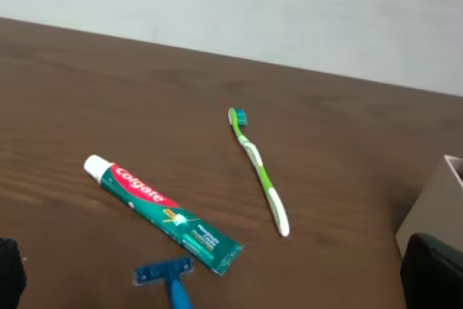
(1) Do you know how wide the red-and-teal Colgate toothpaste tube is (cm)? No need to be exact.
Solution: 2 cm
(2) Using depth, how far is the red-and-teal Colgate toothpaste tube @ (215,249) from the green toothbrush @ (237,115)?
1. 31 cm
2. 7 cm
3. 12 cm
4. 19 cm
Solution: 4. 19 cm
